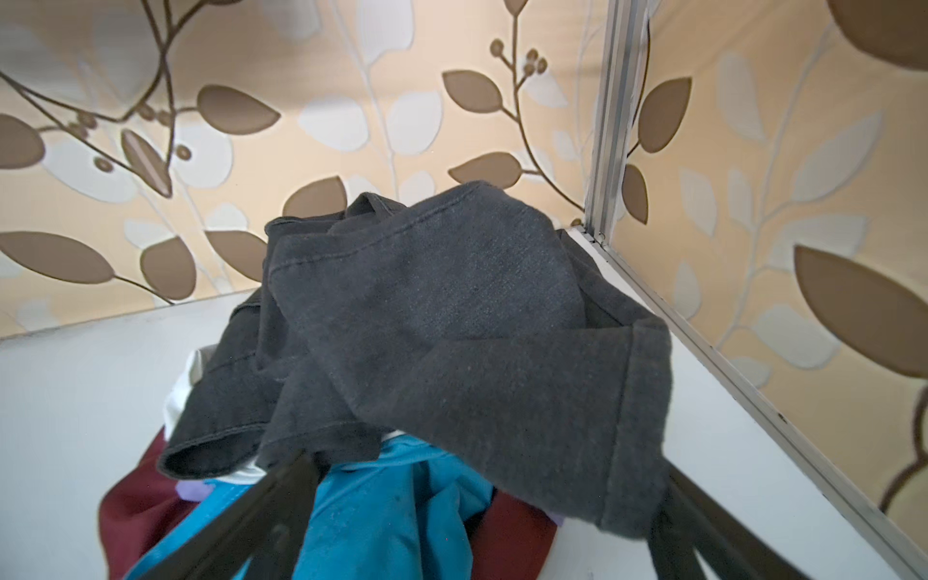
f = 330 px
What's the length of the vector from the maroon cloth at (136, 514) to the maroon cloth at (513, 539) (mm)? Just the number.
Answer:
233
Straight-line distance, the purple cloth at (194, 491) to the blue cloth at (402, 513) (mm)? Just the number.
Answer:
142
